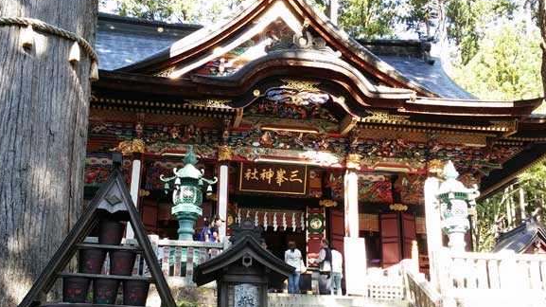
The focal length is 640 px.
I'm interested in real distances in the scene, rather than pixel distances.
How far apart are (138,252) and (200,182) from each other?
5.99 m

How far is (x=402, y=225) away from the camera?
15168 millimetres

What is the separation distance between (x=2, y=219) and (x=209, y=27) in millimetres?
9581

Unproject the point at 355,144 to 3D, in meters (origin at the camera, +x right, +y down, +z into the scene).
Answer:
(1.70, -0.18, 13.27)

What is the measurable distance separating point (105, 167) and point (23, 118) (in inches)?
388

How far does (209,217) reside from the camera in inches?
560

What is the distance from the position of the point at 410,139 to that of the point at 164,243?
686 centimetres

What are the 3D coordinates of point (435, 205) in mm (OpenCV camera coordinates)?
(3209, 1018, 12711)

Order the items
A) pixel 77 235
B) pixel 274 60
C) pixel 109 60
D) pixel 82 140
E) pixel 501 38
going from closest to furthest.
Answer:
pixel 77 235 → pixel 82 140 → pixel 274 60 → pixel 109 60 → pixel 501 38

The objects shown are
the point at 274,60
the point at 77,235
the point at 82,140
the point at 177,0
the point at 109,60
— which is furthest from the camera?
the point at 177,0

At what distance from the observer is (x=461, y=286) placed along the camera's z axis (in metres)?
9.16

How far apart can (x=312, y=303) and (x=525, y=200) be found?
1802cm

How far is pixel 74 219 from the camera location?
4.26 meters

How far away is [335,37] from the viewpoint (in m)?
13.5

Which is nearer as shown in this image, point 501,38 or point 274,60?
point 274,60

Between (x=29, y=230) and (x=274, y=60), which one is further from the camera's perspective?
(x=274, y=60)

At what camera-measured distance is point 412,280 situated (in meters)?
9.89

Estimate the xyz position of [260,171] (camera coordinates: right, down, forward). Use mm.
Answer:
(-278, 416, 14454)

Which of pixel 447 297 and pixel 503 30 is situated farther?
pixel 503 30

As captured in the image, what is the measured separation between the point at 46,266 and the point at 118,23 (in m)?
15.6

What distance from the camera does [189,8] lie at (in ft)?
90.5

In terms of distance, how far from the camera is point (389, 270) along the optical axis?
38.7 ft

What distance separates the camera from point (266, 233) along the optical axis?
15.8 metres
